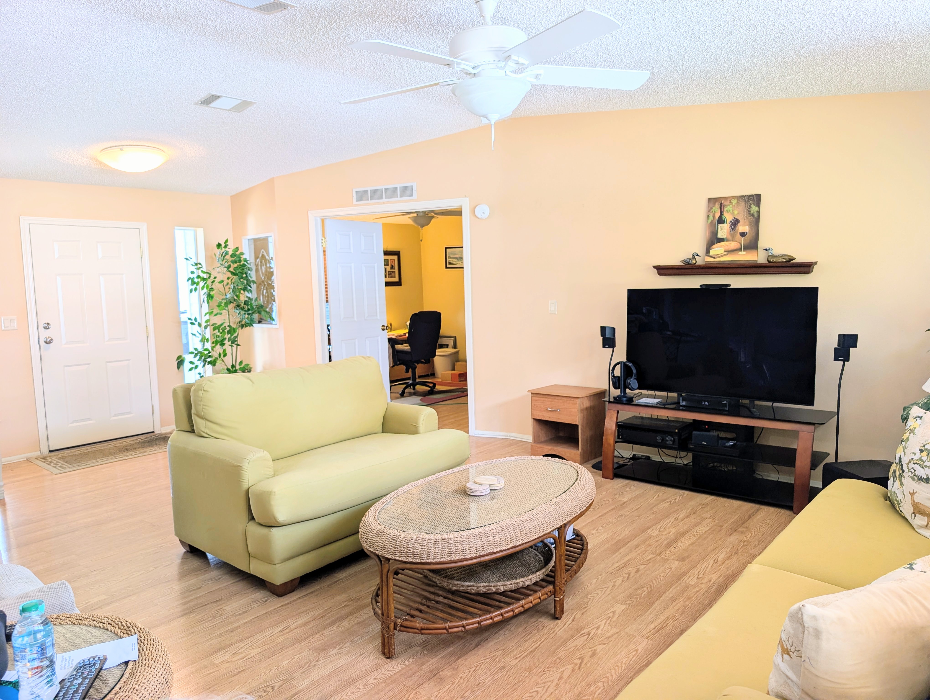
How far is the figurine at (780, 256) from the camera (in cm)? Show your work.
Endpoints: (764, 249), (794, 260)
True span ≈ 21.3 cm
Apparent span = sqrt((794 - 764)^2 + (260 - 249)^2) = 32 px
Focal length ≈ 650 px
Distance from the camera = focal length * true span / apparent span = 650 * 21.3 / 32 = 432.7 cm
